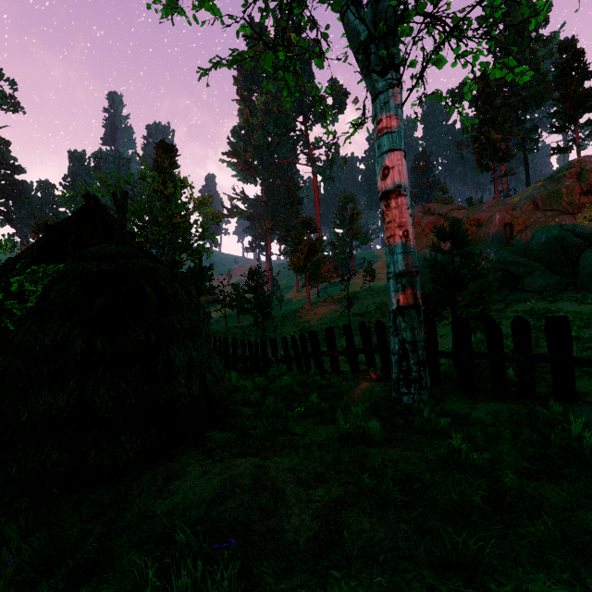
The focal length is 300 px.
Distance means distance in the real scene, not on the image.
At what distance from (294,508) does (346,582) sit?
0.79 m

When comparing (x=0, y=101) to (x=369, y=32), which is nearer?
(x=369, y=32)

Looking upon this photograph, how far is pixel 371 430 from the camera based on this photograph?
3.75m

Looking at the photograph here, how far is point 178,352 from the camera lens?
13.9ft

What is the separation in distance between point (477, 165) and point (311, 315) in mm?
28923

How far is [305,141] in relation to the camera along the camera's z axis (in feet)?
224

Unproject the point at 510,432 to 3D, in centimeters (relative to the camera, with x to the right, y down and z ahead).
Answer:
(265, 169, 366)

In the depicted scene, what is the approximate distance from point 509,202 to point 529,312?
80.0 ft

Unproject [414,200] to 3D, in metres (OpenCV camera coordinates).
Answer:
(27.36, -22.03, 68.12)

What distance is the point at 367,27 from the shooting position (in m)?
4.92

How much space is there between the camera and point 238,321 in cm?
4553

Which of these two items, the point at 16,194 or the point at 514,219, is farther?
the point at 16,194

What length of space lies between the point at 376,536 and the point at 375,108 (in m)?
6.10

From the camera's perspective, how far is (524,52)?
154 feet

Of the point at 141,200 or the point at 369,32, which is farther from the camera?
the point at 141,200

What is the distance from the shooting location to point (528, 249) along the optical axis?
72.9ft

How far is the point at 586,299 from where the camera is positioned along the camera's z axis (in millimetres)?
17469

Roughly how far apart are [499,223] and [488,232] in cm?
127

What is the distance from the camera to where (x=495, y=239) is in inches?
1173

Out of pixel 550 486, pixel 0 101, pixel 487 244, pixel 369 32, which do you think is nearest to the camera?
pixel 550 486

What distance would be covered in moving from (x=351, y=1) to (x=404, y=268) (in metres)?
4.65

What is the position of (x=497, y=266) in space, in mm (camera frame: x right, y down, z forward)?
(14305, -2072, 21047)

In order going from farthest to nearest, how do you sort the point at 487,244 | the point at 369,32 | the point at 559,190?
the point at 559,190 > the point at 487,244 > the point at 369,32
